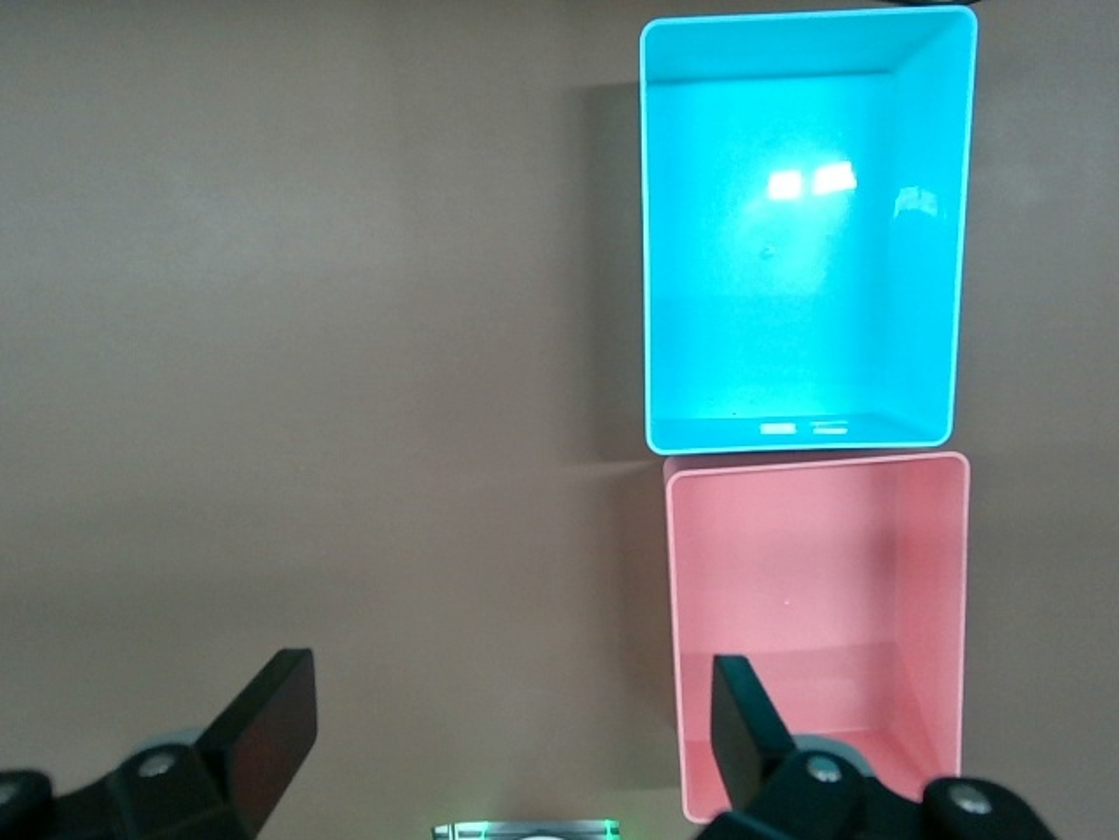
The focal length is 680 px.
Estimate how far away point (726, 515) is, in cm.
63.9
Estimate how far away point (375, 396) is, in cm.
63.0
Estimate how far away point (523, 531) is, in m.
0.65
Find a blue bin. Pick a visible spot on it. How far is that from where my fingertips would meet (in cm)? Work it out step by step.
Where the fingertips would meet: at (519, 669), depth ≈ 16.4 cm
Blue bin: at (796, 228), depth ≈ 59.8 cm
Ahead = object depth − fingertip depth = 59.8 − 16.4 = 43.4 cm
Right of the fingertips ≈ 21.7 cm
Down from the fingertips ≈ -23.2 cm
Distance = √(ahead² + right² + down²) = √(43.4² + 21.7² + (-23.2)²) = 53.8 cm
